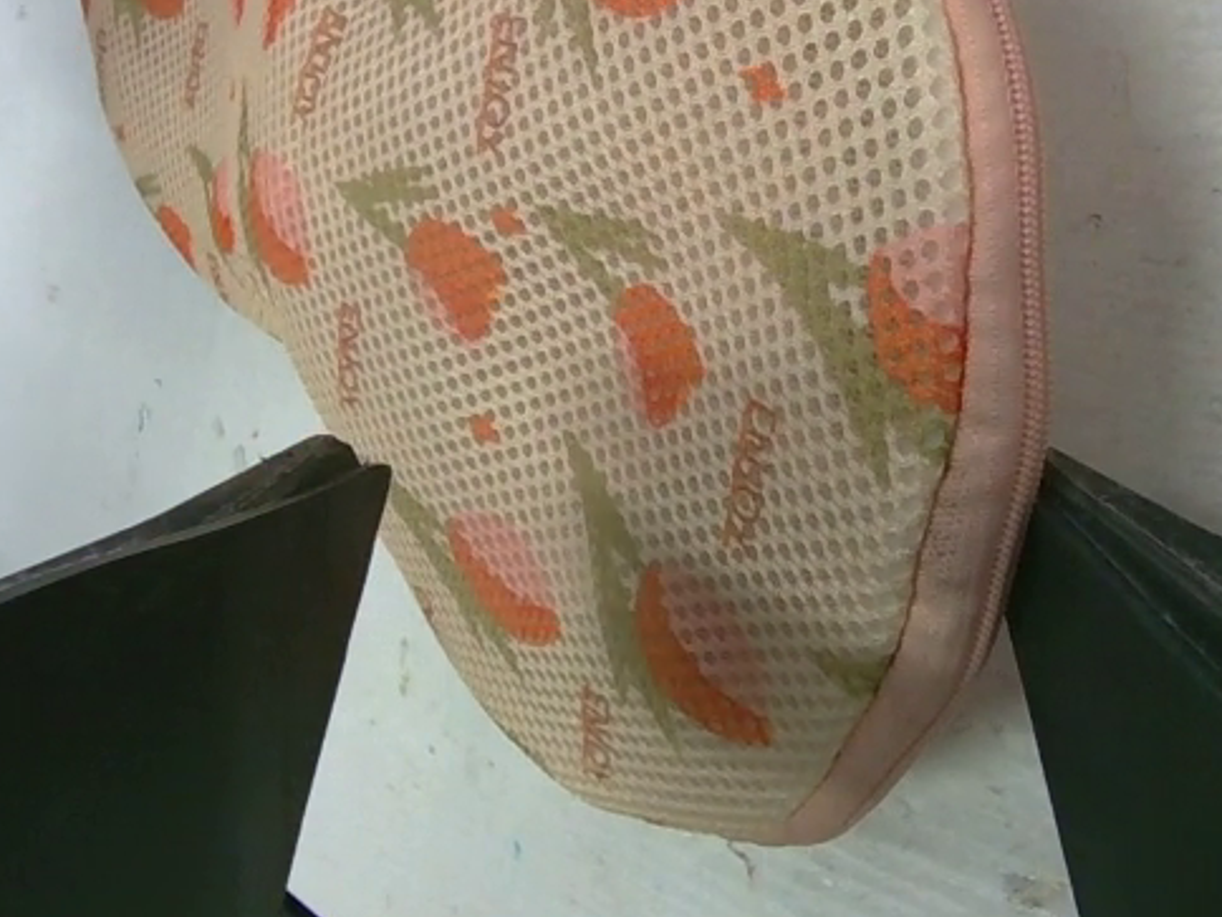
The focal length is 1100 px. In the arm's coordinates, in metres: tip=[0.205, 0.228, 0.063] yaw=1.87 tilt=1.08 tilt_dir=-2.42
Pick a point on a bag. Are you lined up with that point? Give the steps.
Bag: pixel (569, 99)
Spot straight below the gripper: (696, 459)
Error right in the image ≈ -0.017 m
Error up in the image ≈ 0.051 m
Image right, in the arm's axes = (cos(yaw), sin(yaw)) = (cos(1.87), sin(1.87)) = (-0.295, 0.956)
Image up, in the arm's axes = (-sin(yaw), cos(yaw)) = (-0.956, -0.295)
Move = error right * image right + error up * image up = -0.017 * (-0.295, 0.956) + 0.051 * (-0.956, -0.295) = (-0.044, -0.031) m
Goal = tip + move = (0.205, 0.228) + (-0.044, -0.031) = (0.161, 0.197) m
Distance to move = sqrt((-0.044)^2 + (-0.031)^2) = 0.054 m
Lined up (within 0.02 m)? 0.054 >= 0.02, so no
